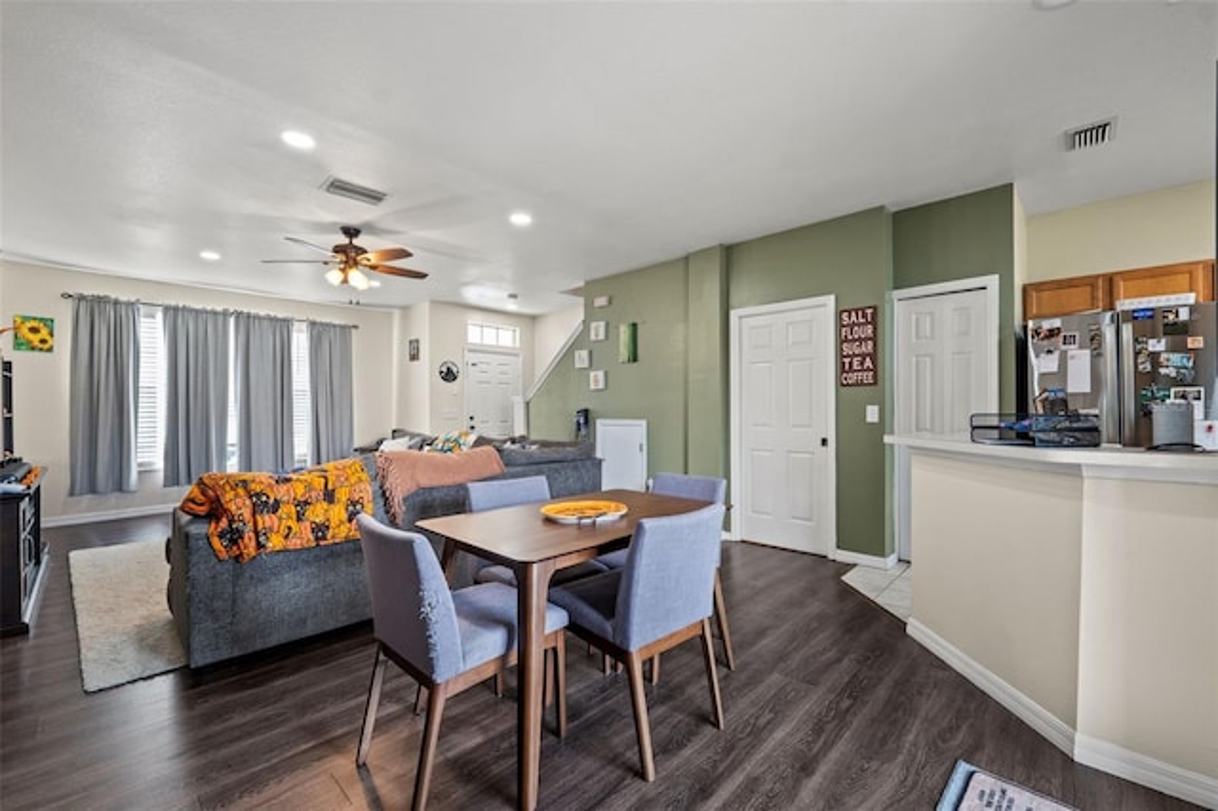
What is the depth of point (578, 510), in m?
2.127
